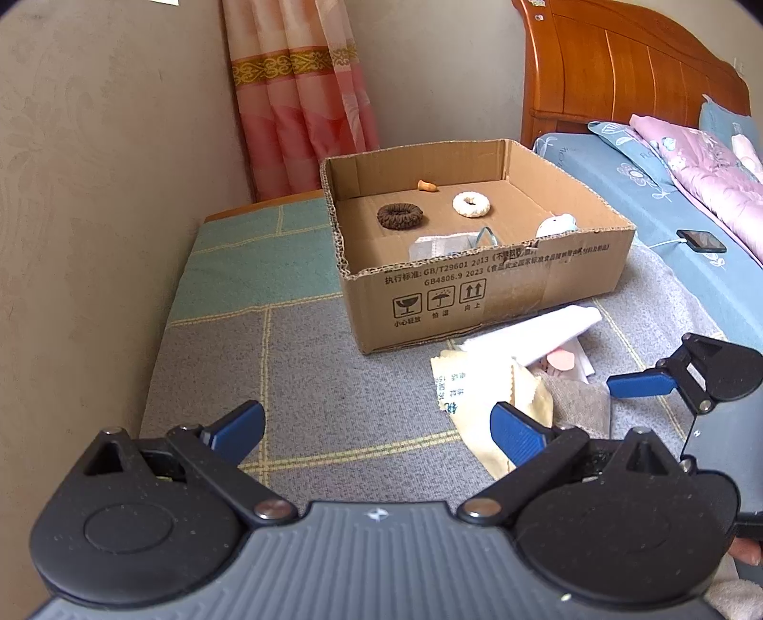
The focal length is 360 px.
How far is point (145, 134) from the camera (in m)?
0.298
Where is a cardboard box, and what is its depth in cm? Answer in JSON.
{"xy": [477, 296], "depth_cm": 24.9}
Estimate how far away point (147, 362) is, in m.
0.284
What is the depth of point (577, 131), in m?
1.003
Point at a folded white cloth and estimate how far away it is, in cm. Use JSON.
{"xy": [535, 328], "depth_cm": 22.9}
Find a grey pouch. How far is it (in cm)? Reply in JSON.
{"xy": [577, 400], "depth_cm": 20.0}
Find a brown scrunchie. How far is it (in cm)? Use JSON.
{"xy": [400, 215], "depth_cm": 35.3}
